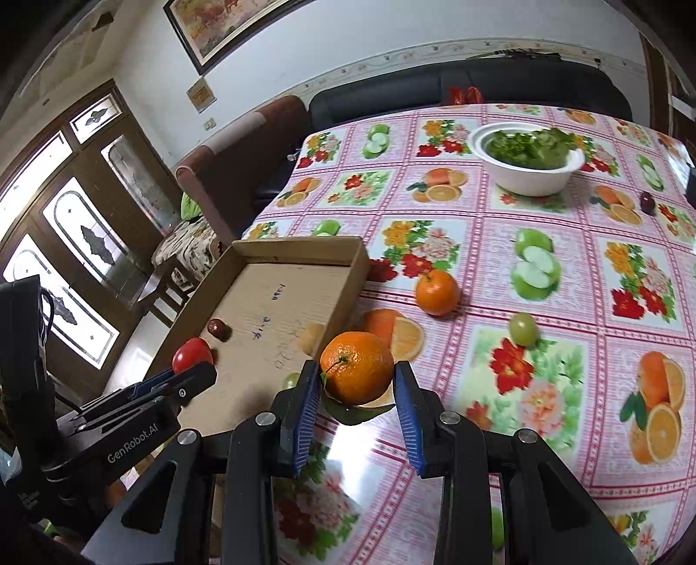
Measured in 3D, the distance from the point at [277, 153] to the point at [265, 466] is 166.3 cm.
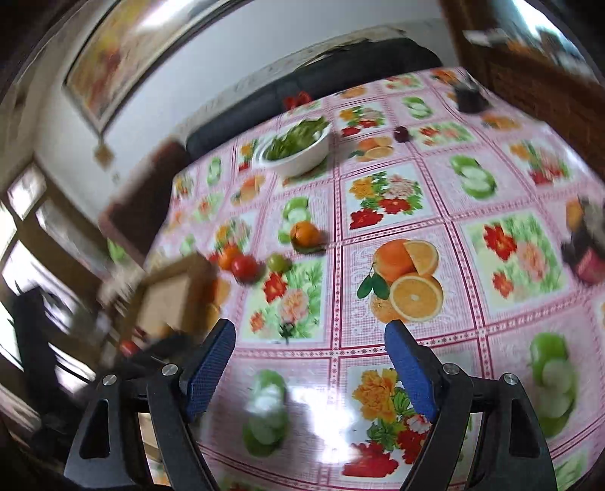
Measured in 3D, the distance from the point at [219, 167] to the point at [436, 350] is 57.1 cm.
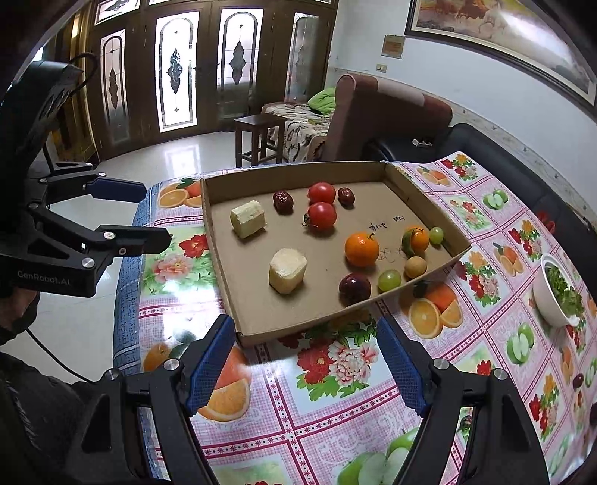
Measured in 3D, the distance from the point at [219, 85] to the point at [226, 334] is 312.3 cm.
